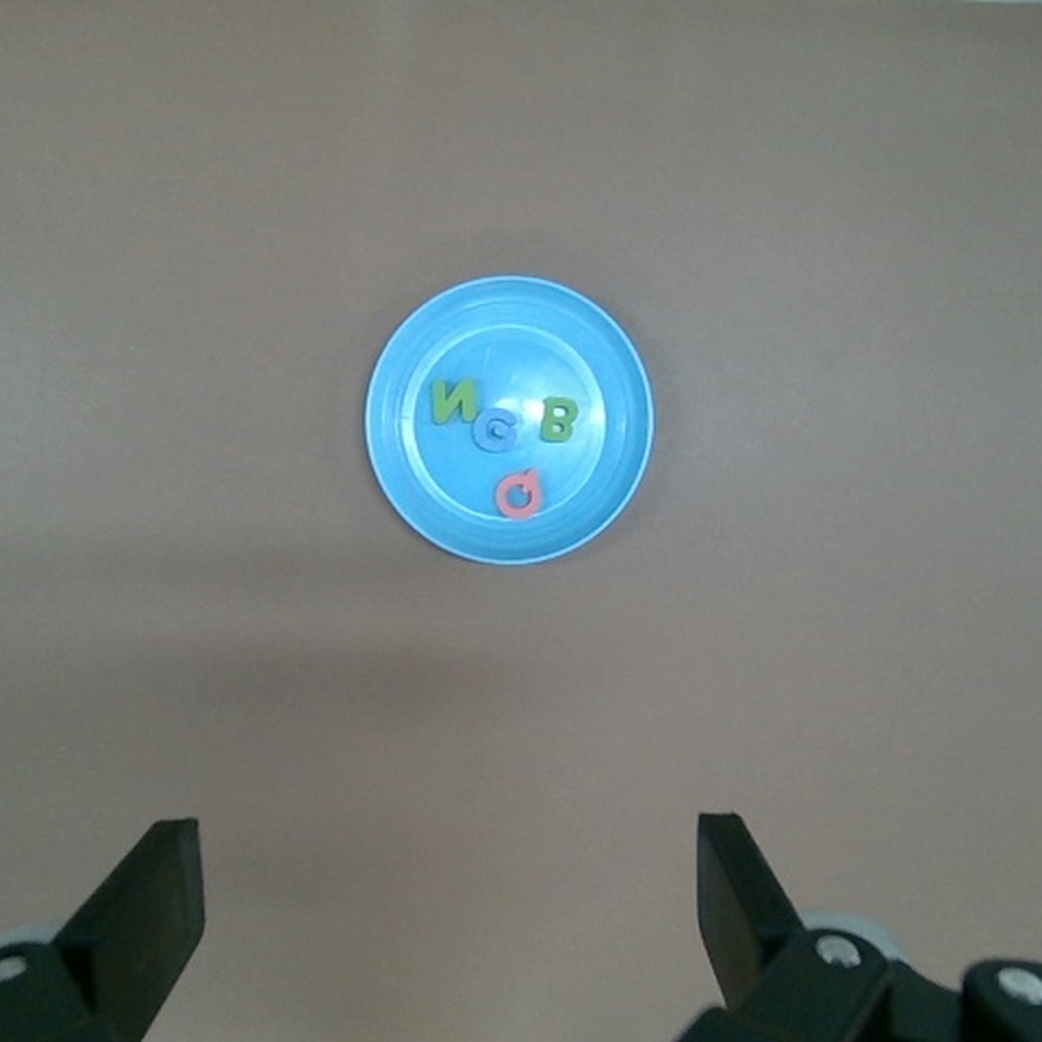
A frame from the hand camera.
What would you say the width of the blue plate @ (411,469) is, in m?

0.198 meters

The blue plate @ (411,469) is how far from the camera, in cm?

59.4 centimeters

